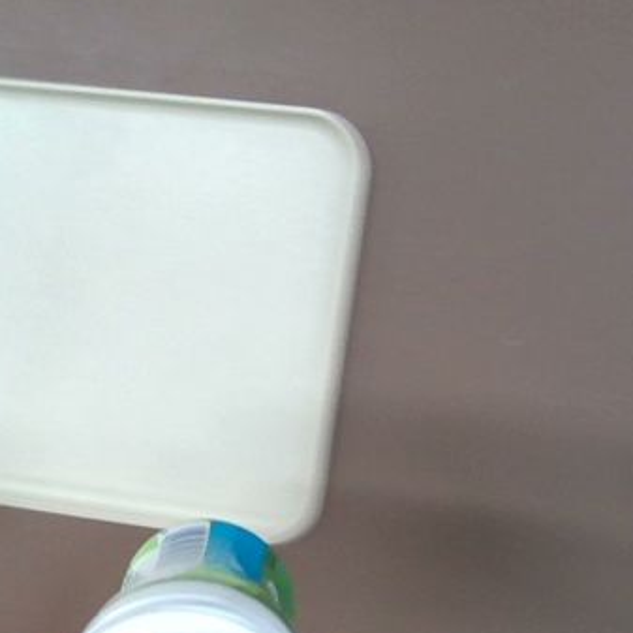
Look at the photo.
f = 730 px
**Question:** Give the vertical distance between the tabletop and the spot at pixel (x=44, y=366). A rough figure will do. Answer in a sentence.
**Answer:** It's 0 inches up.

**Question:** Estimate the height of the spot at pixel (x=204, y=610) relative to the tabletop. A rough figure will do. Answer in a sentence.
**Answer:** Its height is 13 inches.

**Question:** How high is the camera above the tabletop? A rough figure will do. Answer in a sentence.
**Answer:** It's 18 inches up.

